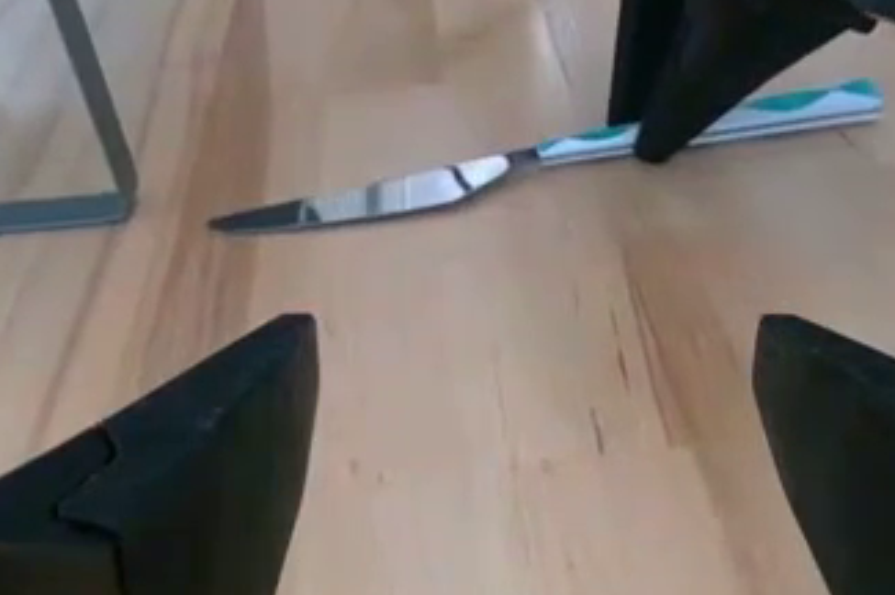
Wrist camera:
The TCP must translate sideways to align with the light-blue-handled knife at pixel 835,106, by 12 cm to the right.
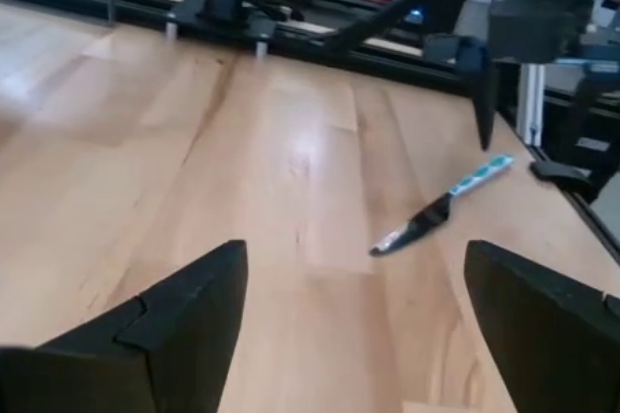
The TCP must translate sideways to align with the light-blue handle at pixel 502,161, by 16 cm to the right.
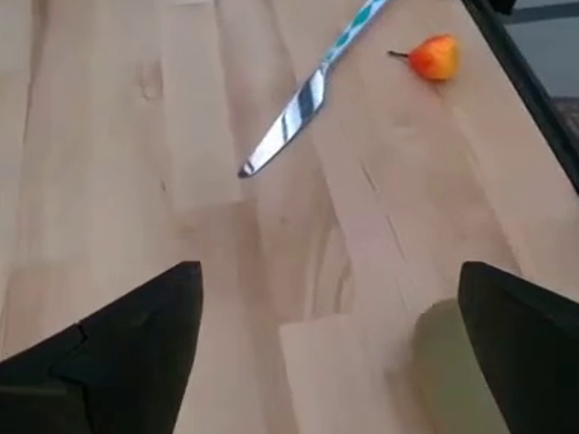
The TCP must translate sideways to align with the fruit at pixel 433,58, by 9 cm to the right.
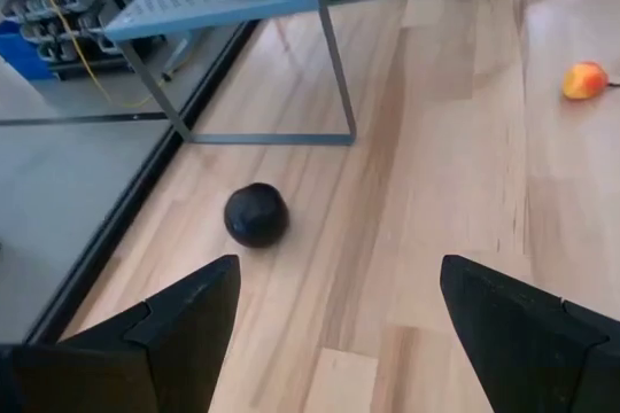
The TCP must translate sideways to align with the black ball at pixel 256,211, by 5 cm to the left.
